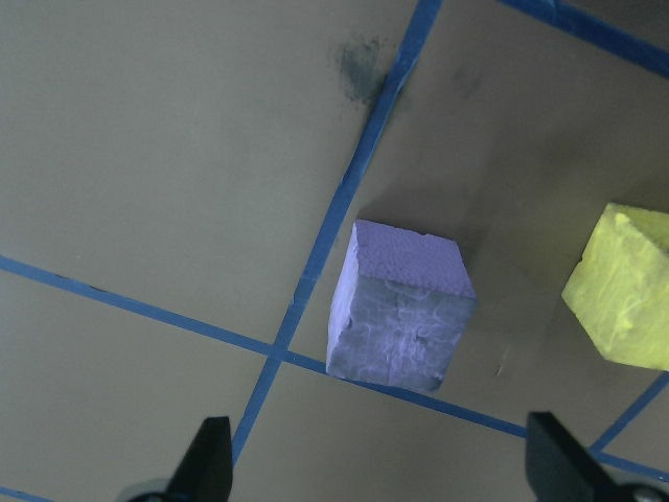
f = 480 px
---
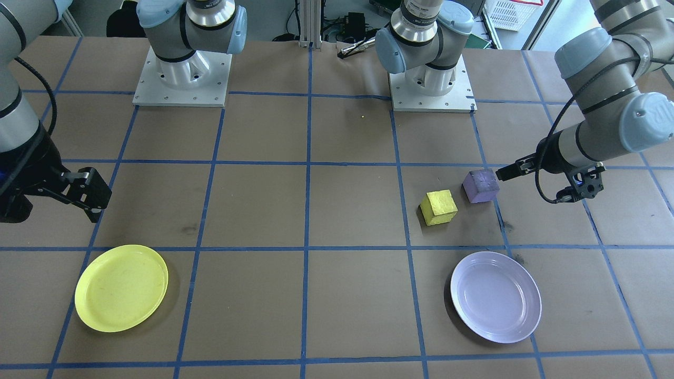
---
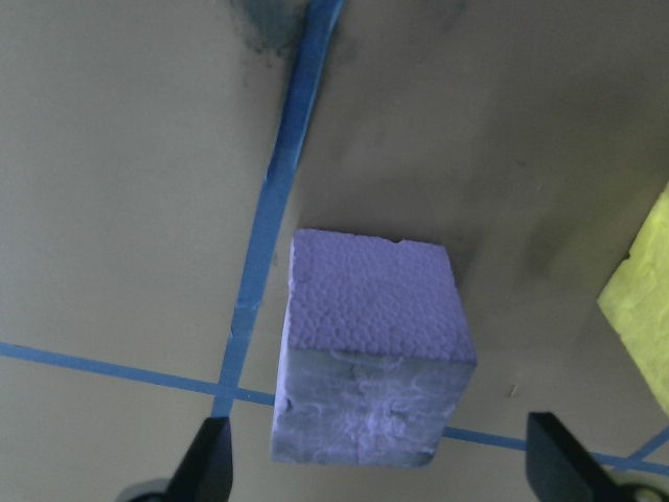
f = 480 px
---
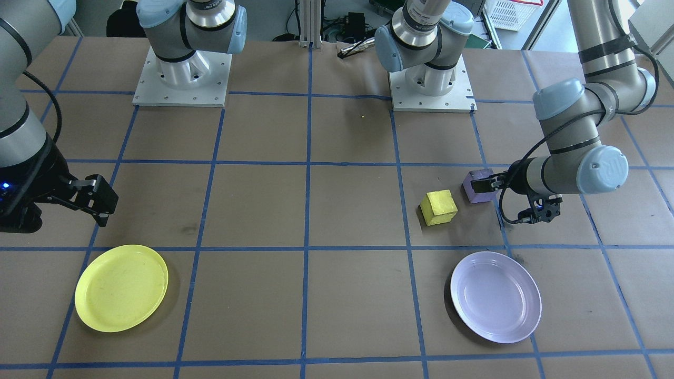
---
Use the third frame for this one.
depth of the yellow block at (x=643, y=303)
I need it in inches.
6.9
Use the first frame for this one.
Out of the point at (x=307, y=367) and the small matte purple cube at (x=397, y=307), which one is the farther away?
point at (x=307, y=367)
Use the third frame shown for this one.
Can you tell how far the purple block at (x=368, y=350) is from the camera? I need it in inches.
5.5
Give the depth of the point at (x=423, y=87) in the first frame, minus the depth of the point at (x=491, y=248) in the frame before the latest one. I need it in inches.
1.8
